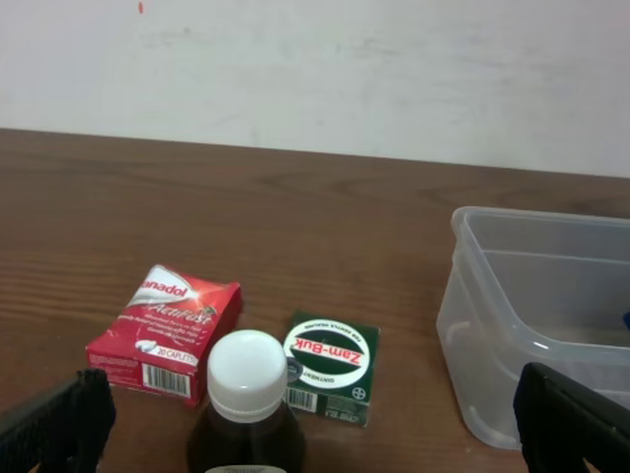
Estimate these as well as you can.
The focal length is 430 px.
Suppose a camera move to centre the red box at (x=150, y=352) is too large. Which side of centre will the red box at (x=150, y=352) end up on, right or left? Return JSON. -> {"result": "right"}
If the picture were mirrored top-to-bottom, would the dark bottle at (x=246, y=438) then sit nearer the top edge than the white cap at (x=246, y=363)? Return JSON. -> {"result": "yes"}
